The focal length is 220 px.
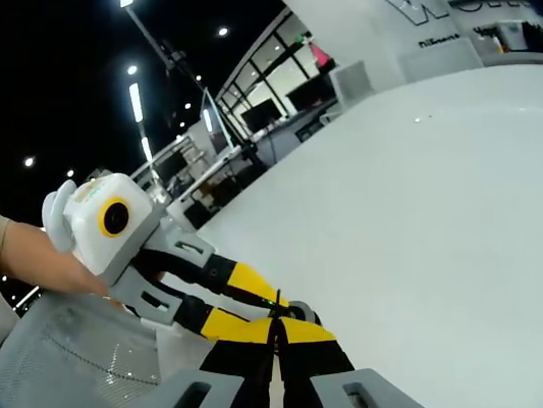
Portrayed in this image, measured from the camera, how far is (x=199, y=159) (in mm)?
3864

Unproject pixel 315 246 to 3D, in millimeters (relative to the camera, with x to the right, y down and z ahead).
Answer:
(47, 45, 223)

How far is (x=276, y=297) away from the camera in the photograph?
0.468 ft

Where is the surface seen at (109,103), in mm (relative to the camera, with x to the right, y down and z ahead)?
(-2175, -1363, 2048)

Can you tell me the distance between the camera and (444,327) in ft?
0.255

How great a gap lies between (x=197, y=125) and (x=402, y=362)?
4918mm

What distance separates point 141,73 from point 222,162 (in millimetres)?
2574

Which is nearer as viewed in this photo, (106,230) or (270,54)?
(106,230)

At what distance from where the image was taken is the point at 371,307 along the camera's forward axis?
125 millimetres

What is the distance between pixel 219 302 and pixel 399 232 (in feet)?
0.685

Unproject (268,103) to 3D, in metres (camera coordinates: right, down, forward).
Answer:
(-0.042, -1.220, 2.420)

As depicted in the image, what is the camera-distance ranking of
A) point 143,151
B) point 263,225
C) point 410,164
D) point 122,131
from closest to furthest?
point 410,164 < point 263,225 < point 122,131 < point 143,151

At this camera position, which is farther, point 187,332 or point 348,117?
point 348,117

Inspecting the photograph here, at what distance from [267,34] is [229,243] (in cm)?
350.0

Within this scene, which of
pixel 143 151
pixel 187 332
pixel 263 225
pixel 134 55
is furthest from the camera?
pixel 143 151

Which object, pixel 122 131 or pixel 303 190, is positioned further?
pixel 122 131

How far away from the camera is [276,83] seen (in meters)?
3.195

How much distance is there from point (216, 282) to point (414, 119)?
1.499ft

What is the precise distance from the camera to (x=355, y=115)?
699 mm

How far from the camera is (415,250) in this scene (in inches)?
5.46

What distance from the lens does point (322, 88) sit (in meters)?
2.389

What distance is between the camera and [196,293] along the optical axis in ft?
0.926

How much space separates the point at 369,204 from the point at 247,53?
379.5 cm
